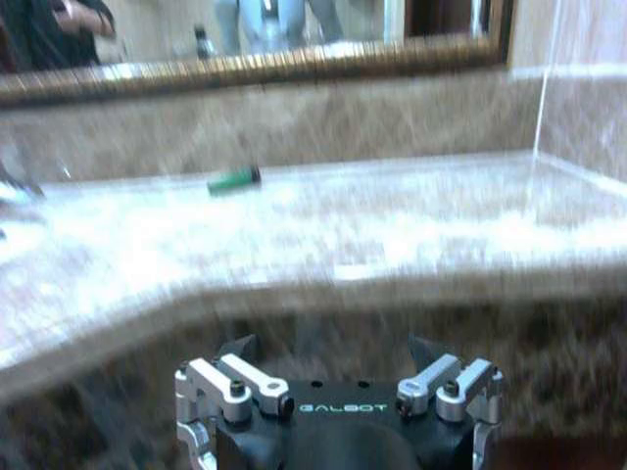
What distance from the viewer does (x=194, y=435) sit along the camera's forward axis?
15.0 cm

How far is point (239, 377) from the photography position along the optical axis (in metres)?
0.138

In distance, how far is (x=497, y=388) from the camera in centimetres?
15.0
